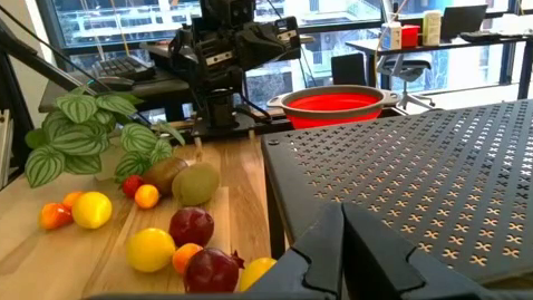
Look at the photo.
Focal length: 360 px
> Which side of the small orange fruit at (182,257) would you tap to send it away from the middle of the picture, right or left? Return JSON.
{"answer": "right"}
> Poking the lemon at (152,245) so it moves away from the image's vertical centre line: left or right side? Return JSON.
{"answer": "right"}
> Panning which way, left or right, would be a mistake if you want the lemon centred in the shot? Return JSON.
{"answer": "right"}
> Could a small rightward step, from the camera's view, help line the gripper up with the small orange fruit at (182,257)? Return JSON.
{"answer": "no"}
